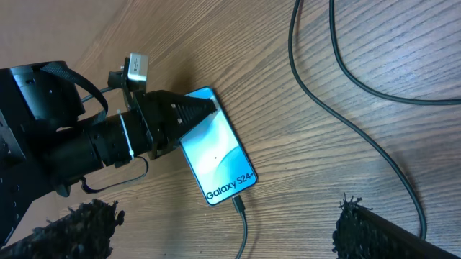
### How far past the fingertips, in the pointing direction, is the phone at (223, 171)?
0.206 meters

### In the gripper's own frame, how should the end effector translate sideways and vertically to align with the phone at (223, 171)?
0.008 meters to the left, 0.124 meters down

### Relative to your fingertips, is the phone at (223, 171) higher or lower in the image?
higher

